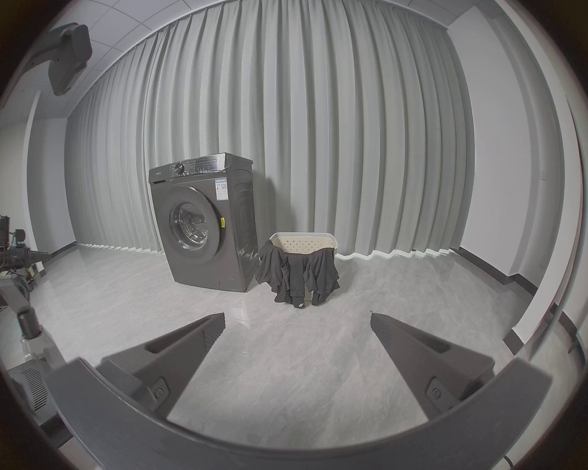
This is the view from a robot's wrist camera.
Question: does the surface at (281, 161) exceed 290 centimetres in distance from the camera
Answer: no

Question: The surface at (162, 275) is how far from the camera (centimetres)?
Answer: 111.7 centimetres

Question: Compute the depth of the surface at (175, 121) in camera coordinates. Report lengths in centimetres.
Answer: 107.3 centimetres

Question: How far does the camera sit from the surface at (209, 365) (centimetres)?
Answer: 50.6 centimetres

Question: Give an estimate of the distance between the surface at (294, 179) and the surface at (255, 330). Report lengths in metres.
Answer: 1.111 metres

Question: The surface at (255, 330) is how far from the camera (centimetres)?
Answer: 71.2 centimetres

